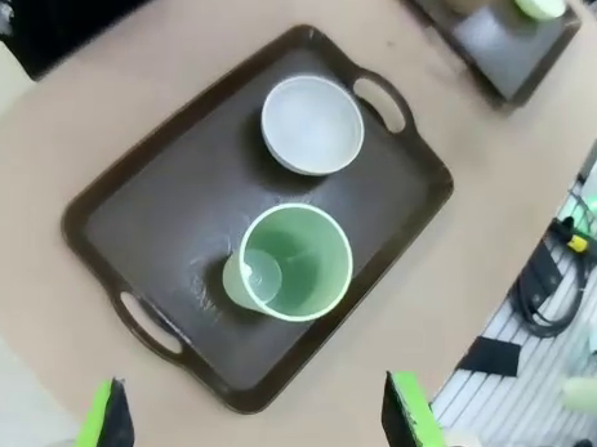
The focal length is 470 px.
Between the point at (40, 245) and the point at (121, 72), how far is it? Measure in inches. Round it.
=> 8 inches
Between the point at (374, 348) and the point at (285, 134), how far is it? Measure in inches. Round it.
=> 11 inches
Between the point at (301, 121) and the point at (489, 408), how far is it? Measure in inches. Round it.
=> 23 inches
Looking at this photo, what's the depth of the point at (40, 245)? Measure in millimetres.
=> 433 millimetres
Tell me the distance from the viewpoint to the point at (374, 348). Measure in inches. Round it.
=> 21 inches
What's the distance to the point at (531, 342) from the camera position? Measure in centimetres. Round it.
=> 77 centimetres
